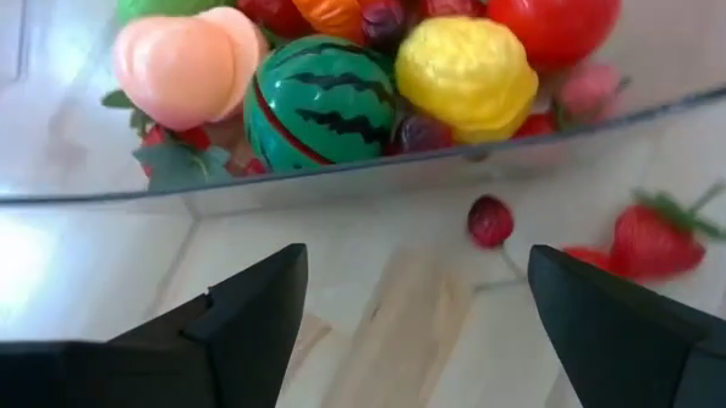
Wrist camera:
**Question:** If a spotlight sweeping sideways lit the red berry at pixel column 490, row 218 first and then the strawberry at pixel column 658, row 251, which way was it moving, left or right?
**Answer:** Right.

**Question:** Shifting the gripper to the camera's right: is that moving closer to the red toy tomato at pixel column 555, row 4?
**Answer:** Yes.

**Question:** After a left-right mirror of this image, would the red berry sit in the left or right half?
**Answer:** Left.

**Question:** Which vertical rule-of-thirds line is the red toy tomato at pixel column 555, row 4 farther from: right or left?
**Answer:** Left.

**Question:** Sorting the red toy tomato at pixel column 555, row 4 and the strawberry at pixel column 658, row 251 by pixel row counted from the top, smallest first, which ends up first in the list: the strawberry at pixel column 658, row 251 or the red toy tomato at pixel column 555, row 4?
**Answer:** The red toy tomato.

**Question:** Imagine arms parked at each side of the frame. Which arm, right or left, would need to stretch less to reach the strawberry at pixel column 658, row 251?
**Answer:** Right.

